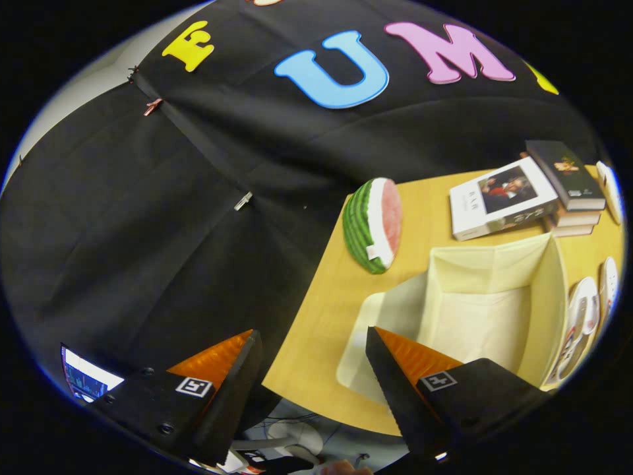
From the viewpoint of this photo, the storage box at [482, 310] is 28 centimetres away.
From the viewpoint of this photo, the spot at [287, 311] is 98 centimetres away.
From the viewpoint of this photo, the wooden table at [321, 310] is 53 centimetres away.
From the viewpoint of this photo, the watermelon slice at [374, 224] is 48 centimetres away.
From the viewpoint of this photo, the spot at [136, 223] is 62 centimetres away.
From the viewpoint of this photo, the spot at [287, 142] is 74 centimetres away.
